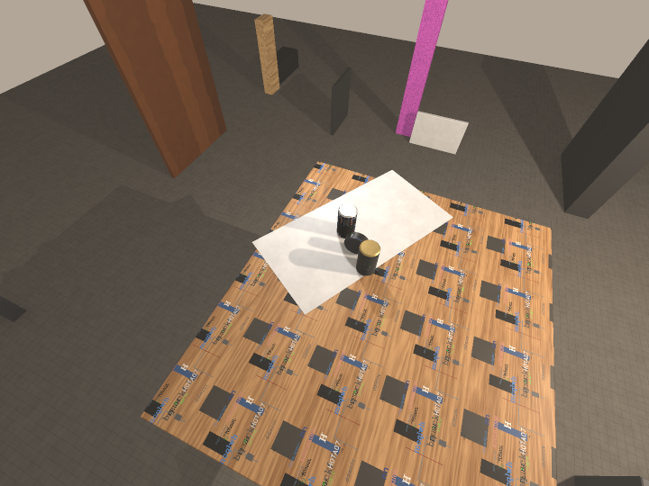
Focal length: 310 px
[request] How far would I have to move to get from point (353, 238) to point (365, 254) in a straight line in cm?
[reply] 10.2
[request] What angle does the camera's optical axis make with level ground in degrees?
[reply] 53
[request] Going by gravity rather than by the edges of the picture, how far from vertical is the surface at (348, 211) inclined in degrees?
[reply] 89
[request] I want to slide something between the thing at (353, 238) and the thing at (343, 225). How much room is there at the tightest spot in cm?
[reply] 1.9
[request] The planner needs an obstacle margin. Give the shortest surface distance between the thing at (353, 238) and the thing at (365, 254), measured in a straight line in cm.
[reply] 1.0
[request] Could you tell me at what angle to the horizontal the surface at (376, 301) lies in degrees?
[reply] 0
